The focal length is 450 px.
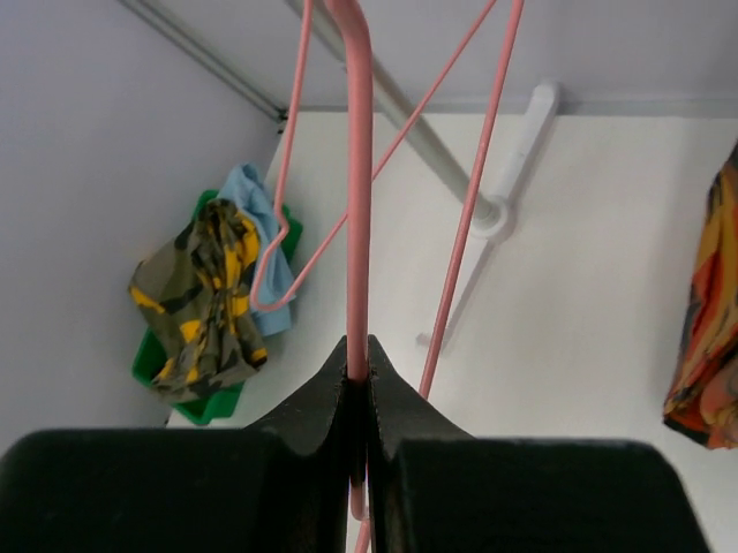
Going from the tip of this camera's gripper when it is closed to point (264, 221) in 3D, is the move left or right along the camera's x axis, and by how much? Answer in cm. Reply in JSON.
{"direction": "left", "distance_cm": 15.1}

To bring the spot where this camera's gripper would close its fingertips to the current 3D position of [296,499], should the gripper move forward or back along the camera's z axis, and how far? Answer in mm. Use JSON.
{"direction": "back", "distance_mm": 106}

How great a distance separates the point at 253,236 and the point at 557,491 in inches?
26.11

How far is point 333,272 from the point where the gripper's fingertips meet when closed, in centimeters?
55.4

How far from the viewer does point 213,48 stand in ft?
2.53

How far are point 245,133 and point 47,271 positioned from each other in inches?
16.73

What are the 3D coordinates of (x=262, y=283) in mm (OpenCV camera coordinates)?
(-149, 5, 632)

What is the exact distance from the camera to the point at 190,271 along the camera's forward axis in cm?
70.7

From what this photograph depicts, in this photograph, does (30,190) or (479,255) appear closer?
(479,255)

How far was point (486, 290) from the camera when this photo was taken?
557mm

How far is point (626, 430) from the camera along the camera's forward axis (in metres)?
0.44

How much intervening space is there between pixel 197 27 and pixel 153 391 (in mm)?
592

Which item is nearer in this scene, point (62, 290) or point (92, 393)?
point (62, 290)

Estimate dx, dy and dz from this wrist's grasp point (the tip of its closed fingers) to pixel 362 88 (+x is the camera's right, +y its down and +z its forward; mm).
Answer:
(3, -56, -65)

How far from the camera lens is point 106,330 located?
77.7 centimetres

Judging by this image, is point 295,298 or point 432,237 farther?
point 295,298

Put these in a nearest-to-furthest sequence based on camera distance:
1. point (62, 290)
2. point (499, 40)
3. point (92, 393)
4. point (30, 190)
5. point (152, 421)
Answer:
point (499, 40) → point (30, 190) → point (62, 290) → point (92, 393) → point (152, 421)

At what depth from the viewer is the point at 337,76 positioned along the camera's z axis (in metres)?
0.72

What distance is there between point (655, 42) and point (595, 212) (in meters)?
0.17

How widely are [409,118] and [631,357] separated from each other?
1.069 ft

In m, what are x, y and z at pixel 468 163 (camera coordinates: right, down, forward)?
(0.138, -0.162, 0.621)

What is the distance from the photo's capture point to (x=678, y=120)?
490 mm

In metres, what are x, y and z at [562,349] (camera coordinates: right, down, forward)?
(0.211, 0.075, 0.490)

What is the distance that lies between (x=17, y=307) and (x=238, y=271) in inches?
13.33

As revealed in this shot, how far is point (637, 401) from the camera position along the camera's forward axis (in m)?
0.44

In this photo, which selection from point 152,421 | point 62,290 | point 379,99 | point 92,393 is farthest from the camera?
point 152,421

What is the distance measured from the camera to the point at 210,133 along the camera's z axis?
2.743 ft
